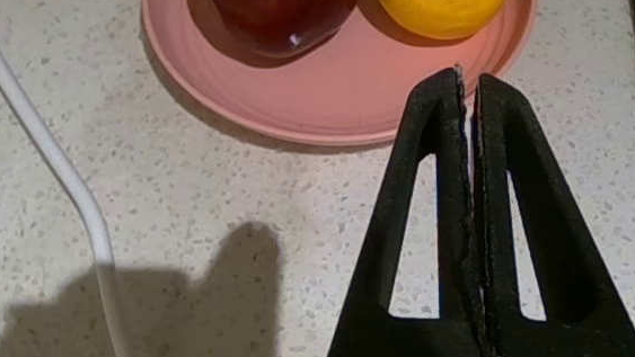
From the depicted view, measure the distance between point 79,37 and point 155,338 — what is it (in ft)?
0.515

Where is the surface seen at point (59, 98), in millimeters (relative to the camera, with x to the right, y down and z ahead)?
(-117, -37, 345)

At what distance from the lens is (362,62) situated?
34.3cm

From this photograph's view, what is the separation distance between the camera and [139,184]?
322mm

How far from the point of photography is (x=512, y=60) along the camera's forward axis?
1.061ft

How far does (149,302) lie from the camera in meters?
0.296

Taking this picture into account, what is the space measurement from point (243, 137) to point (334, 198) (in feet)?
0.168

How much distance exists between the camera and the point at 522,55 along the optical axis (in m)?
0.343

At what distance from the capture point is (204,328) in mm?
289

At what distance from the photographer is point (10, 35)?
0.364 m

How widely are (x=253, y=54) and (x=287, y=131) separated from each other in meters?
0.055

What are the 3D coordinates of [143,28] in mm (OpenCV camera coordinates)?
(-77, -67, 333)

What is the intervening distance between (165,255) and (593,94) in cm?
20.4

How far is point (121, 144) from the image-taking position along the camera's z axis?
0.331 m

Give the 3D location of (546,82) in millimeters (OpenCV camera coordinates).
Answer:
(108, -45, 336)

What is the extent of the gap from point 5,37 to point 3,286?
129 mm

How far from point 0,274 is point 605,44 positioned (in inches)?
11.34

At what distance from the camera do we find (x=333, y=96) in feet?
1.097
